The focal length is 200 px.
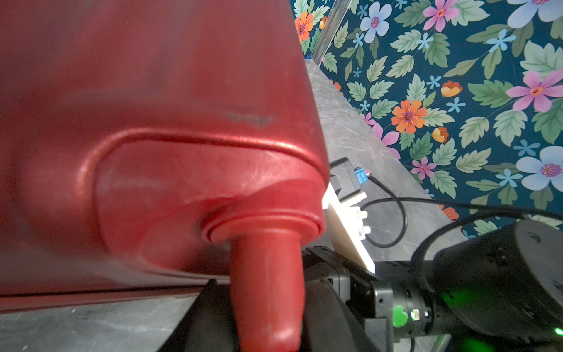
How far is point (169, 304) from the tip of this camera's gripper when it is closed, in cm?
21.7

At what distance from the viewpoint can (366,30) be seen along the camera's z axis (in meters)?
0.573

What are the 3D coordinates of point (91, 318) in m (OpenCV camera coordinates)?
(-0.200, 0.147, 0.217)

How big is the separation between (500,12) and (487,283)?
54.1cm

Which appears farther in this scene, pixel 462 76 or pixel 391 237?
pixel 462 76

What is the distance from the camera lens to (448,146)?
0.500m

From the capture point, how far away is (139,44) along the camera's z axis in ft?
0.212

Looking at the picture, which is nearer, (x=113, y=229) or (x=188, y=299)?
(x=113, y=229)

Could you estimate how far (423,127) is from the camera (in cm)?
52.8

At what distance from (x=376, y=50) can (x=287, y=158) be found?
68.1 centimetres

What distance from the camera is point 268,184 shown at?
61 mm

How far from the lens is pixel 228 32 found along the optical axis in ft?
0.247

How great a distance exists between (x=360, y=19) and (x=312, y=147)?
71.2 centimetres

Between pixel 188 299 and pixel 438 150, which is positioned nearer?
pixel 188 299

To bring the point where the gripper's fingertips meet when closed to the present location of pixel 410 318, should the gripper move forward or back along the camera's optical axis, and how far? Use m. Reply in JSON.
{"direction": "forward", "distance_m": 0.060}

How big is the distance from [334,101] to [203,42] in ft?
2.014

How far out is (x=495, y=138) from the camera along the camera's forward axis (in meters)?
0.431

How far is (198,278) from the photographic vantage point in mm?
103

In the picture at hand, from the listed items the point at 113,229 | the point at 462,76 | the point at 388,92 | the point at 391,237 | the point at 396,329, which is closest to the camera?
the point at 113,229

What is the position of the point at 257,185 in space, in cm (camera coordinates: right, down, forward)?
(-0.4, 0.2, 6.0)

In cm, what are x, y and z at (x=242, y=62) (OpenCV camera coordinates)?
(-1.0, -3.9, 7.0)

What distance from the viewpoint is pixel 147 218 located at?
0.060m

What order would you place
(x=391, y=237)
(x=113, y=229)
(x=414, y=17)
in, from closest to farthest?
(x=113, y=229), (x=391, y=237), (x=414, y=17)

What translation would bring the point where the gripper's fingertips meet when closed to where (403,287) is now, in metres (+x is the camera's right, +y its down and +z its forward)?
(0.110, 0.033, 0.066)

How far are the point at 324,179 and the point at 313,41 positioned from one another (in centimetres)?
77.8

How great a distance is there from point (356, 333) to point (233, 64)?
95 mm

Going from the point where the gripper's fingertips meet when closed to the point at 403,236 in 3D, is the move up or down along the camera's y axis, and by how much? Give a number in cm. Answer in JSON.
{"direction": "down", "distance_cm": 6.6}
